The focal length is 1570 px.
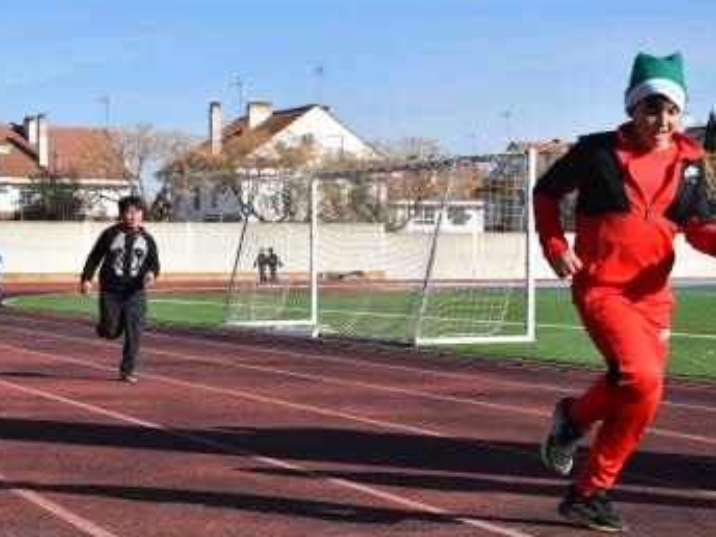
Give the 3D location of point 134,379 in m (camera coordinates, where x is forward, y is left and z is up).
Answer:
(15.81, 2.26, -1.12)

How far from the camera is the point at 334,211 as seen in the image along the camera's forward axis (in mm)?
44357

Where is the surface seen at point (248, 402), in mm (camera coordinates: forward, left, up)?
(13542, 944, -1160)

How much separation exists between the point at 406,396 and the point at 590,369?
12.3ft

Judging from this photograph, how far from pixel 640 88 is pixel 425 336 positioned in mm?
16956

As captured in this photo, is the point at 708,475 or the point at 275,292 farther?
the point at 275,292

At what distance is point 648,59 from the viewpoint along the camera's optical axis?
7.11 meters

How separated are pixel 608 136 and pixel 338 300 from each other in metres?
34.4

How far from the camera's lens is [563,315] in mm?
30813

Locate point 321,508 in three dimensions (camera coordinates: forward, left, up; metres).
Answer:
(7.94, 0.18, -1.22)

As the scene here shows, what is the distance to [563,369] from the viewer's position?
1764 cm

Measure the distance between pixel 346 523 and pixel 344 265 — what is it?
119ft

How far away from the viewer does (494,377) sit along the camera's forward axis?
16.6 m

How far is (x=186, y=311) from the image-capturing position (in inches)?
1352

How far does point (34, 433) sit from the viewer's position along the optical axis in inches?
437

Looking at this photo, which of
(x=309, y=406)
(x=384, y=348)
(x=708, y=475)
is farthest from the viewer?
(x=384, y=348)

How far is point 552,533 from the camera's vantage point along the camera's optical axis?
725 cm

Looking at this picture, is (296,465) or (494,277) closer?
(296,465)

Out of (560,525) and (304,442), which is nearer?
(560,525)

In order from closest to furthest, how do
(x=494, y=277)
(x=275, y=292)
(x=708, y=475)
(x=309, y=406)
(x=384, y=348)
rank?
(x=708, y=475) → (x=309, y=406) → (x=384, y=348) → (x=275, y=292) → (x=494, y=277)

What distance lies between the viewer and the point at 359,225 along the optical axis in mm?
38978

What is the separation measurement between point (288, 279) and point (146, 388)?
18.8 metres

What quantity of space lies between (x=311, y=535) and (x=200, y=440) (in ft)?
12.1
